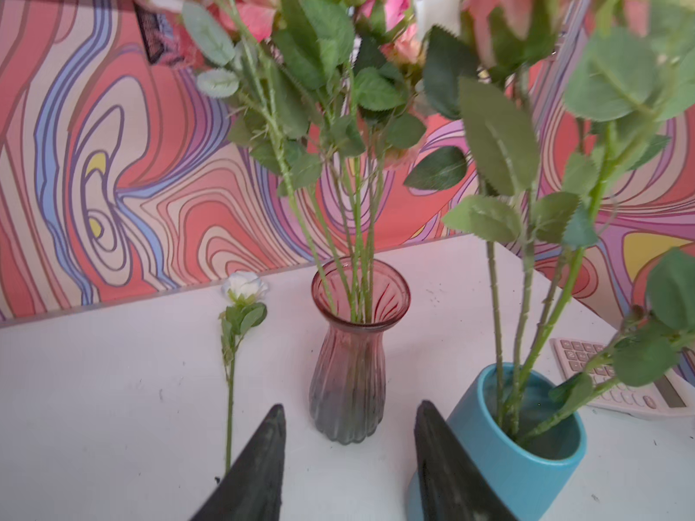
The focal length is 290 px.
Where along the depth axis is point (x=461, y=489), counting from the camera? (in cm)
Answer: That's 6.3 cm.
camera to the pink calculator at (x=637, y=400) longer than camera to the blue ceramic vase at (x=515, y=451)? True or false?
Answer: true
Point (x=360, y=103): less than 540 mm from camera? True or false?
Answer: true
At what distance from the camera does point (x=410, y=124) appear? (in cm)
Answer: Close to 26.7 cm.
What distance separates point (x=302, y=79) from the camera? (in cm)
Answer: Roughly 25.0 cm.
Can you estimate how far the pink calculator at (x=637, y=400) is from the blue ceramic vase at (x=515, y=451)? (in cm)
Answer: They're about 41.5 cm apart.
